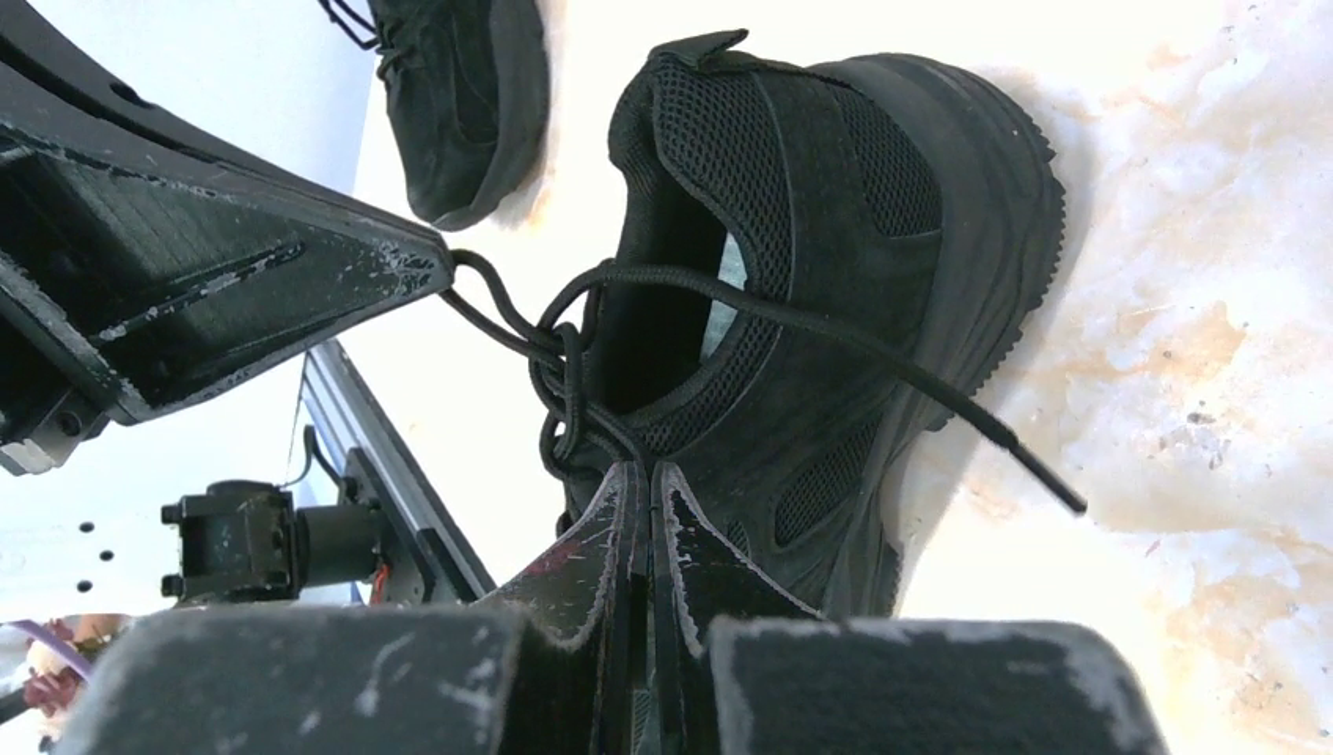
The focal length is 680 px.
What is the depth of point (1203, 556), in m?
0.163
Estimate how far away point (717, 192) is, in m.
0.141
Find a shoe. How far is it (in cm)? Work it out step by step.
Position in the image: (464, 71)
Edges: (389, 116), (544, 47)
Size in the image = √((544 - 389)² + (116 - 47)²) = 170 px
True size ≈ 9.6 cm
Distance from the camera = focal length · true size / size in the image = 680 · 9.6 / 170 = 38.4 cm
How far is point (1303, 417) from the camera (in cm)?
15.1
